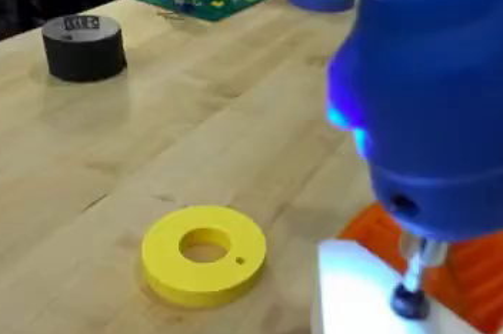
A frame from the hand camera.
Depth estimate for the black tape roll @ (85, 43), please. approximately 0.558 meters
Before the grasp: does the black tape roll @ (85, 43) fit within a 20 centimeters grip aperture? yes
